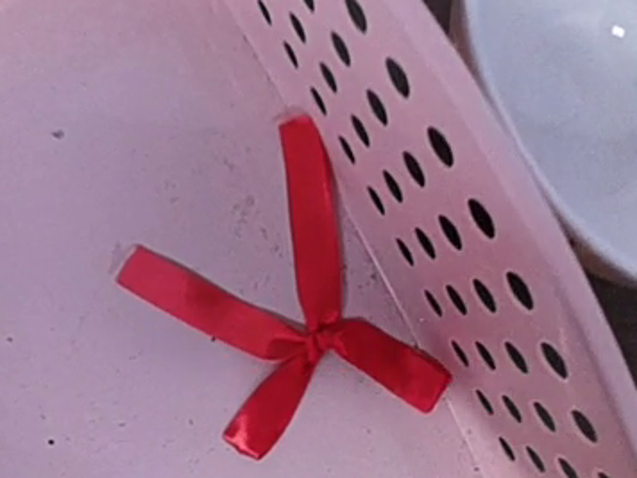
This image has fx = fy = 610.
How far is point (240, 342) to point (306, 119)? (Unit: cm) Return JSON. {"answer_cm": 6.4}
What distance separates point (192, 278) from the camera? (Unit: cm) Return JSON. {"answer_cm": 16.4}
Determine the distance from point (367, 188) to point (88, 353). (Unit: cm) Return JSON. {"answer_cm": 8.8}
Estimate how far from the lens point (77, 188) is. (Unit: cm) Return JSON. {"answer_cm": 16.3}
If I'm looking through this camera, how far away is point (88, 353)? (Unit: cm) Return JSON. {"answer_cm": 15.8}
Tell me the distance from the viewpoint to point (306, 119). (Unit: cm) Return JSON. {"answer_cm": 16.8}
